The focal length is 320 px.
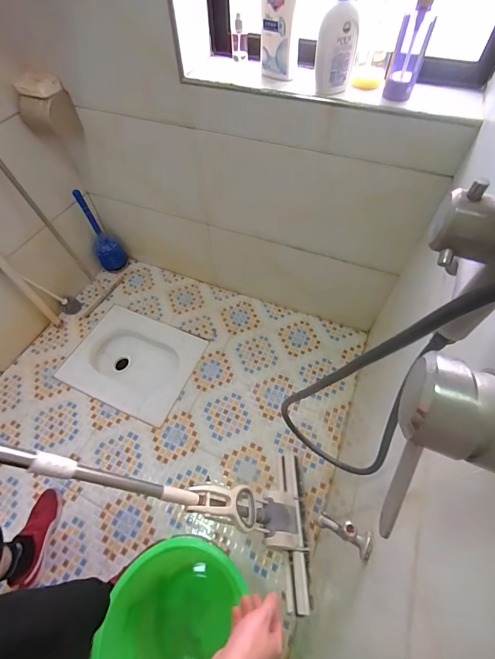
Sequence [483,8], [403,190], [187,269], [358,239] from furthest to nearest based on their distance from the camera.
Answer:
[187,269]
[358,239]
[403,190]
[483,8]

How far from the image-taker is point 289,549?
803 millimetres

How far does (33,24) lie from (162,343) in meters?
1.19

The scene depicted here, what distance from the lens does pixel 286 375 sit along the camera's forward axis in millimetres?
1402

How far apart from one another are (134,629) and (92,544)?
0.894 feet

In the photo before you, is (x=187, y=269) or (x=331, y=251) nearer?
(x=331, y=251)

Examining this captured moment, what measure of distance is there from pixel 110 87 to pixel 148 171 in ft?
0.97

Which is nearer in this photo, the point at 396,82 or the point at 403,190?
the point at 396,82

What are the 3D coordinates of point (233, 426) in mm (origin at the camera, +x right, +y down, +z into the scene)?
(-55, 370, 1300)

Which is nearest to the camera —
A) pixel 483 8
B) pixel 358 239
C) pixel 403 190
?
pixel 483 8

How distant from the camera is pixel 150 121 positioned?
1051 mm

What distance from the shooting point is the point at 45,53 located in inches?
37.30

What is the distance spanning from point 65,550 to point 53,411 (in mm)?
492

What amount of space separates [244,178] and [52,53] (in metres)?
0.71

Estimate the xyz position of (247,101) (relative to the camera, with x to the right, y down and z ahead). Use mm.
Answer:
(1, -650, 863)

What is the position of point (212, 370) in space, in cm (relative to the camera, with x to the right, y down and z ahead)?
(-15.2, 16.9, 143.1)

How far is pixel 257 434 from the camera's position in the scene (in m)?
1.29

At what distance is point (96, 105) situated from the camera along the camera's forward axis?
1072 millimetres

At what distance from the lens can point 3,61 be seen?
37.74 inches

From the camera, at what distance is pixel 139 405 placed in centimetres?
136.2

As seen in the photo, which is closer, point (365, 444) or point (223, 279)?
point (365, 444)

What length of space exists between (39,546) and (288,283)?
1482mm

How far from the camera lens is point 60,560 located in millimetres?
1081
